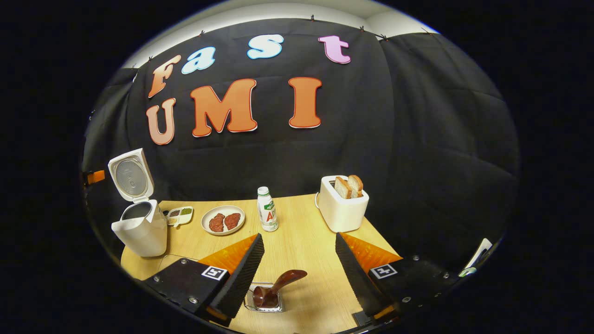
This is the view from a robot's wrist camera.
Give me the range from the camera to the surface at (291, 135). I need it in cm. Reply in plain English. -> About 71.3 centimeters from the camera.
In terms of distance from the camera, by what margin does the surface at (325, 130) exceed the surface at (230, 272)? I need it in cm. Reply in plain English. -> 65.6 centimeters behind.
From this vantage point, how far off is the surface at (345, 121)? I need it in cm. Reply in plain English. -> 71.7 centimeters from the camera.
